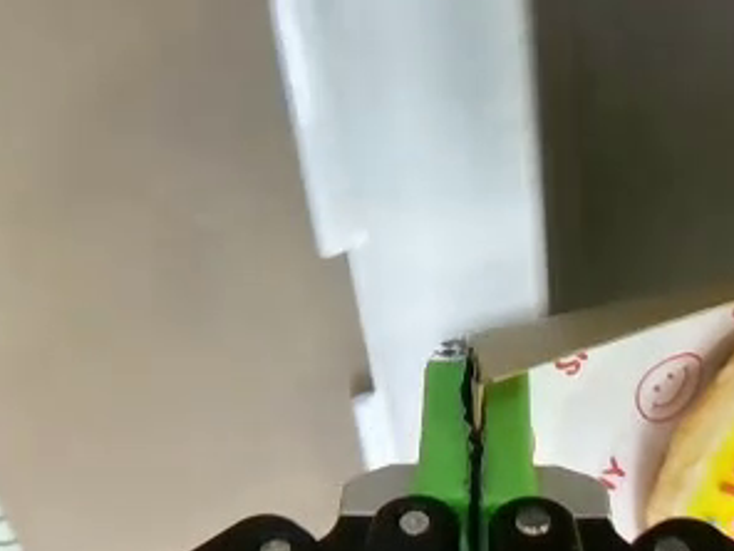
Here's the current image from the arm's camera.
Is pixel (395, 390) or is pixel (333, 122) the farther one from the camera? pixel (395, 390)
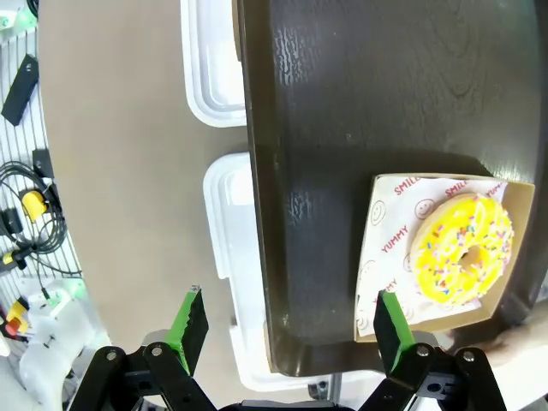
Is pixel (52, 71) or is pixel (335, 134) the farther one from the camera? pixel (52, 71)
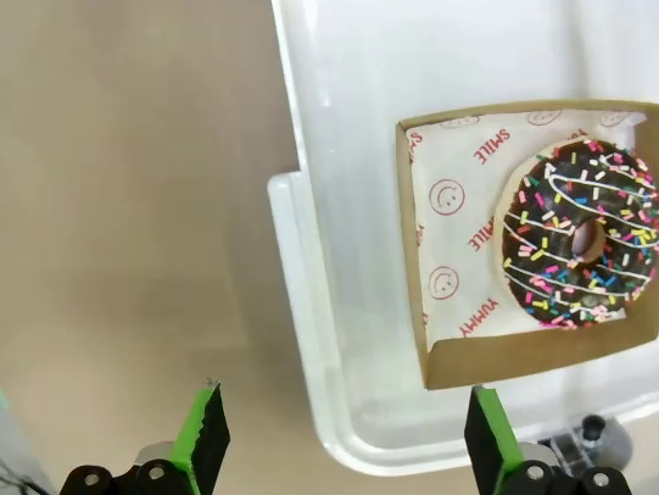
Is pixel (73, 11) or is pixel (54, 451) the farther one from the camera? pixel (54, 451)
